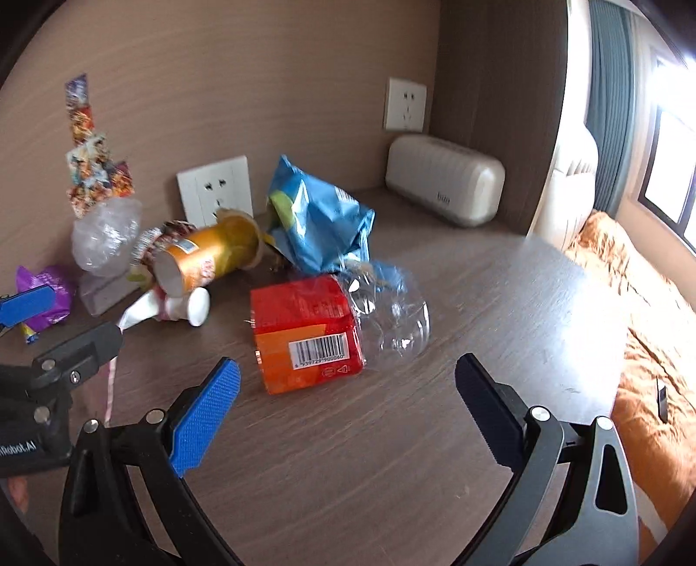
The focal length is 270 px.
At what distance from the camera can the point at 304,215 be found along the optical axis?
0.188m

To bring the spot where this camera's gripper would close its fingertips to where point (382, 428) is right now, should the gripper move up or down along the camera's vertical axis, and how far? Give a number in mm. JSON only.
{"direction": "down", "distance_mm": 46}

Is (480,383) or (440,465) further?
(440,465)

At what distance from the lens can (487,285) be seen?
9.54 inches

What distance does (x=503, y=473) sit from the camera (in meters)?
0.110

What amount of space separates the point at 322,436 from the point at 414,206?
0.330 metres

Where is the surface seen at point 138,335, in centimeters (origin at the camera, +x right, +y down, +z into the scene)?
(-17.6, 4.2, 17.3)

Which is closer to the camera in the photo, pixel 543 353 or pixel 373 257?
pixel 543 353

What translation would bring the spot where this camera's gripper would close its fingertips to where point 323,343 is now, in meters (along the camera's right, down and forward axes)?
(-0.013, -0.006, 0.010)

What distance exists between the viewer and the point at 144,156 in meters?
0.198

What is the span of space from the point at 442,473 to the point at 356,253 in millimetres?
157

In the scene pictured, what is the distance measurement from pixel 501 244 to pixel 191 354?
36.2 cm

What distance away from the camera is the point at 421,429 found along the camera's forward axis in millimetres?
138

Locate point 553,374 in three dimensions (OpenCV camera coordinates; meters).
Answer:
(0.168, 0.072, 0.161)

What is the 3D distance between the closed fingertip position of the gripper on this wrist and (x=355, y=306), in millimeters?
38

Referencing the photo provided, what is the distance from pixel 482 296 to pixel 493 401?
0.580 feet

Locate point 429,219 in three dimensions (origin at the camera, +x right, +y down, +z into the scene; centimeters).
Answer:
(11.1, -8.9, 34.1)

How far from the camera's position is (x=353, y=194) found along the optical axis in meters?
0.390

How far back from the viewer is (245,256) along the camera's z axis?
0.210 metres

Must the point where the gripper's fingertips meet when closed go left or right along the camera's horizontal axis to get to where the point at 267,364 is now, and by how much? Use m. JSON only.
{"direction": "left", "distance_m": 0.043}

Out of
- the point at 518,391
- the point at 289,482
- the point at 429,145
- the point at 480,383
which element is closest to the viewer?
the point at 480,383

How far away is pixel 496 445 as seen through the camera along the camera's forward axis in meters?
0.067

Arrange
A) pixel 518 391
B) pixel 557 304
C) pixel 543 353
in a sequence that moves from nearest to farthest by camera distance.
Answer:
pixel 518 391 → pixel 543 353 → pixel 557 304

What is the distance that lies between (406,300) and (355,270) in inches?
1.61

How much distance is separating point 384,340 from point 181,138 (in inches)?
11.15

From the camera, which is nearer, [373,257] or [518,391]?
[518,391]

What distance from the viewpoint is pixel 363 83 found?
0.953 feet
